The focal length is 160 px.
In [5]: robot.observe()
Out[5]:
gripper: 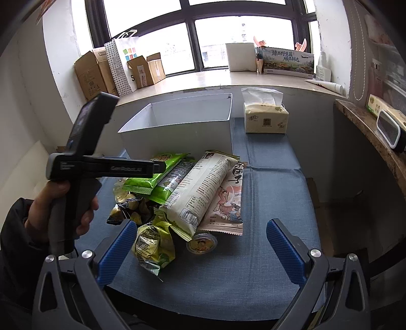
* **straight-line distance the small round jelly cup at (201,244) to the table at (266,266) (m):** 0.112
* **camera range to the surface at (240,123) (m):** 0.519
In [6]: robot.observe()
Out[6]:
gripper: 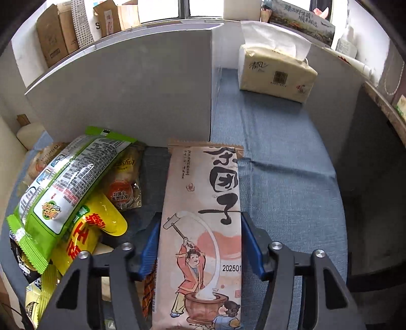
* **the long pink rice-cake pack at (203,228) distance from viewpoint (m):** 0.099
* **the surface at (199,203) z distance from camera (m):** 0.109
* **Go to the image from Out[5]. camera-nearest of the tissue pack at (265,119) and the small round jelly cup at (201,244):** small round jelly cup
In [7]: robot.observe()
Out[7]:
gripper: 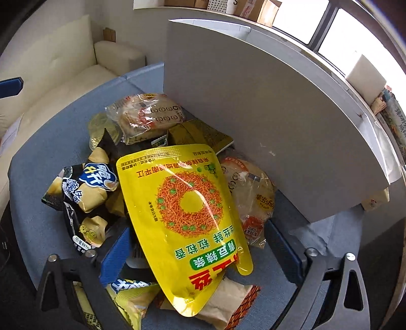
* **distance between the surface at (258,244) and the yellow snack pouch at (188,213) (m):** 0.081
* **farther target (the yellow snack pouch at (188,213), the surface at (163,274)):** yellow snack pouch at (188,213)
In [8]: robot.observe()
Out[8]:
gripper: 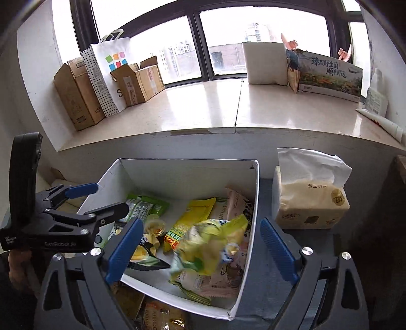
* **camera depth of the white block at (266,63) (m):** 0.430
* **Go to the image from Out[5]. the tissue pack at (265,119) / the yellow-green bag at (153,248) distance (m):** 0.432
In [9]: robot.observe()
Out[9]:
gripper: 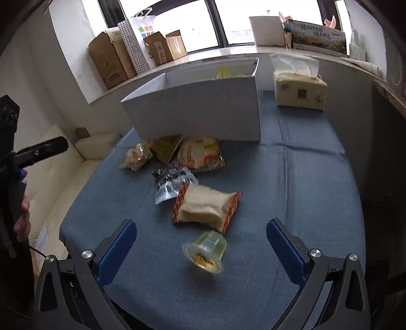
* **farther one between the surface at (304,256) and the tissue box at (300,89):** tissue box at (300,89)
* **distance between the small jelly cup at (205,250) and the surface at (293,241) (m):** 0.079
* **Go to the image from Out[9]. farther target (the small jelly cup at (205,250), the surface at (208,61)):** surface at (208,61)
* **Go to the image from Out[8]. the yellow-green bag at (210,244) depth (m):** 0.164
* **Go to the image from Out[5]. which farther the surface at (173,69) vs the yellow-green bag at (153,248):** surface at (173,69)
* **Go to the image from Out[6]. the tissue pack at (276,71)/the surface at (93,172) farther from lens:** tissue pack at (276,71)
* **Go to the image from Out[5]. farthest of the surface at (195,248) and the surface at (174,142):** surface at (174,142)
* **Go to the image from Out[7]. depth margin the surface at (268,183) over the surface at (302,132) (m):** 0.043
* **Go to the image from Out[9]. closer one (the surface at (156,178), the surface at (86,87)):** surface at (156,178)
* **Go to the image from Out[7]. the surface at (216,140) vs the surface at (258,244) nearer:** surface at (258,244)
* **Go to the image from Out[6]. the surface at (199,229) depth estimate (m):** 0.099
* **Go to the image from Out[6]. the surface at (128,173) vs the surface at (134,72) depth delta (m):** 0.041
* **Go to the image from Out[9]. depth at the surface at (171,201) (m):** 0.227
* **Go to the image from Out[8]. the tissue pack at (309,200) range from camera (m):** 0.193
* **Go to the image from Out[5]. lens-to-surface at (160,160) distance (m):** 0.333
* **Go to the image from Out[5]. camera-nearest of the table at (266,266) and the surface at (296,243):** surface at (296,243)
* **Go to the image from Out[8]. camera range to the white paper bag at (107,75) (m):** 0.518
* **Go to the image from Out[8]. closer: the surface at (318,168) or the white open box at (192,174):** surface at (318,168)
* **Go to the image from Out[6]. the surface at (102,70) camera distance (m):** 0.089
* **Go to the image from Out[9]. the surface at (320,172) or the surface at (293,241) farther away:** surface at (320,172)
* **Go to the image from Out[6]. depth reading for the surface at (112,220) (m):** 0.106
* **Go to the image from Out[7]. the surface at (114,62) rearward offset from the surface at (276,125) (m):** 0.477
